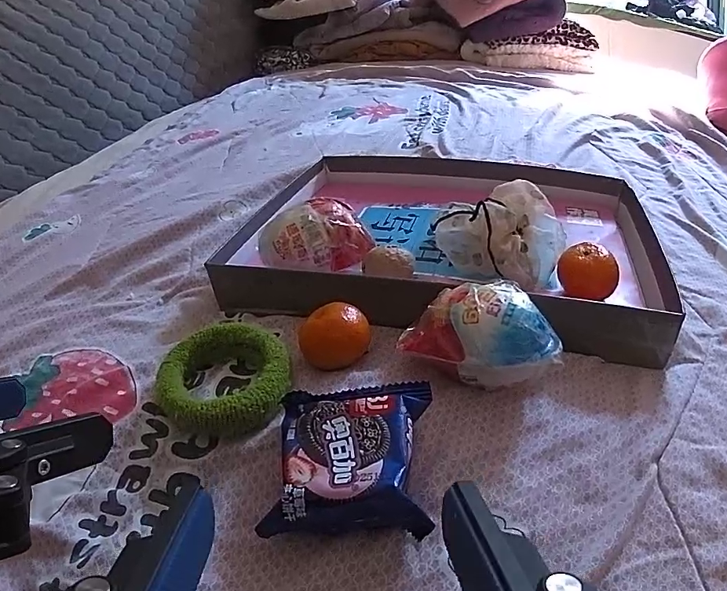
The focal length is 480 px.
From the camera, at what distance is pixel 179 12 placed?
103.1 centimetres

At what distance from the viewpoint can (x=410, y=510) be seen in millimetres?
161

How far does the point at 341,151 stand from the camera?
1.858 ft

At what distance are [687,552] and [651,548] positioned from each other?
0.058ft

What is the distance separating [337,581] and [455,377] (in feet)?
0.372

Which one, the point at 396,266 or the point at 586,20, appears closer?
the point at 396,266

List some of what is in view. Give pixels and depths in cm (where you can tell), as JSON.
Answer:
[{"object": "green fuzzy ring", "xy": [223, 389]}, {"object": "shallow grey box", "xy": [390, 295], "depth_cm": 27.5}, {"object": "blue cookie packet", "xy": [345, 460], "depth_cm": 17.8}, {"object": "red-and-blue wrapped snack", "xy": [480, 332], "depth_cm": 21.1}]

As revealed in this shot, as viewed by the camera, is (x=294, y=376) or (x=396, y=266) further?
(x=396, y=266)

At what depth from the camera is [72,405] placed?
237 millimetres

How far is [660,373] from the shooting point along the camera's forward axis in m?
0.234

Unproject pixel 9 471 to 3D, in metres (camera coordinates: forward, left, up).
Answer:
(0.100, 0.098, -0.045)

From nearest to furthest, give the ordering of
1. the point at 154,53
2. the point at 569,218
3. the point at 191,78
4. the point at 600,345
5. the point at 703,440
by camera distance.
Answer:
the point at 703,440 → the point at 600,345 → the point at 569,218 → the point at 154,53 → the point at 191,78

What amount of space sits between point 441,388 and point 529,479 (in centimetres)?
6.4

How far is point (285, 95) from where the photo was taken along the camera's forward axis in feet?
2.803

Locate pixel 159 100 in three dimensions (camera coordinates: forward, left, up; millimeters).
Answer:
(992, 460, 472)

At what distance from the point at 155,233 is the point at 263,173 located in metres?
0.169

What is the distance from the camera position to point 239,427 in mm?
211

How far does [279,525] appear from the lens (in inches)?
6.62
